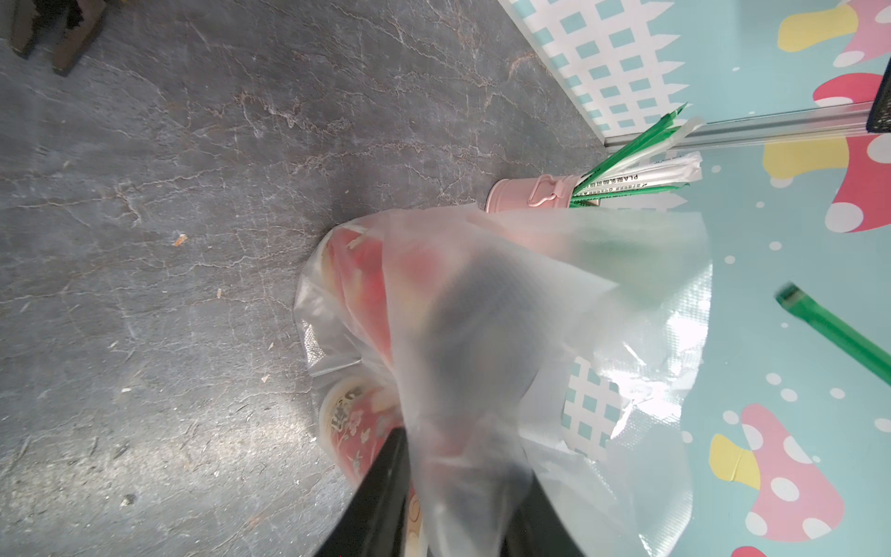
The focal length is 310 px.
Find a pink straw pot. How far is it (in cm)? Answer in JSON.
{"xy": [545, 192], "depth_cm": 36.0}
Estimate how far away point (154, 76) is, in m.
0.181
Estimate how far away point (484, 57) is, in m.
0.378
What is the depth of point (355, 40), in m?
0.263
